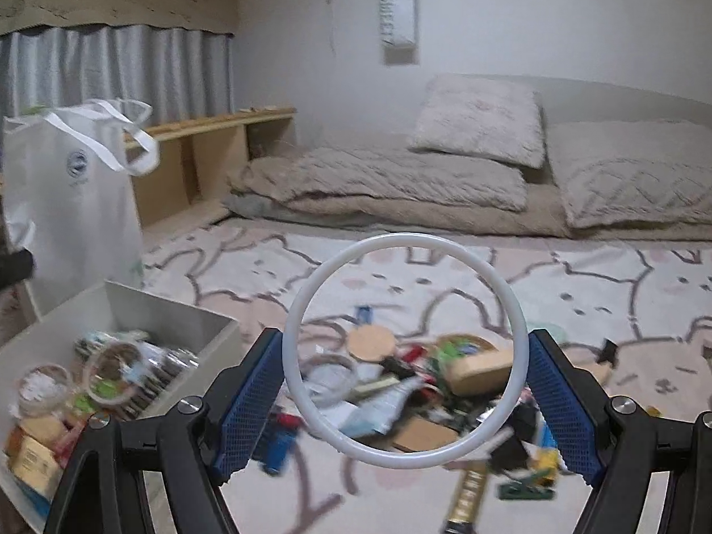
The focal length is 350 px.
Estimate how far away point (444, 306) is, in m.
0.548
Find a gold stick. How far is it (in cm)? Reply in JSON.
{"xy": [468, 498], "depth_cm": 23.4}
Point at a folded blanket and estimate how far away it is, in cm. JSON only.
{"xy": [404, 180], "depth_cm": 88.3}
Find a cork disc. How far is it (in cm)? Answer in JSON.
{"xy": [371, 340], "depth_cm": 45.5}
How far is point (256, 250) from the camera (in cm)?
74.4
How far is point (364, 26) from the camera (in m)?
1.124
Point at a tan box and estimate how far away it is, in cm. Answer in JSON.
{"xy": [478, 370], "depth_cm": 33.0}
